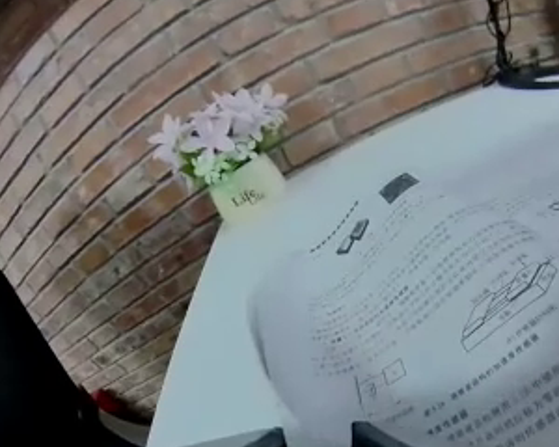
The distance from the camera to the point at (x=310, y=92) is 53.4 centimeters.
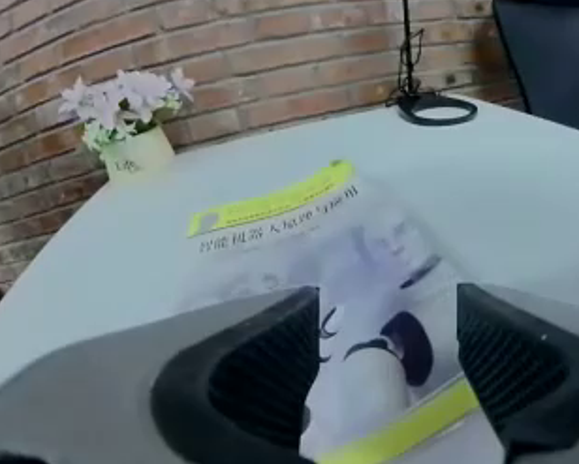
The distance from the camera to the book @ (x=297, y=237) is 24.8 centimeters.
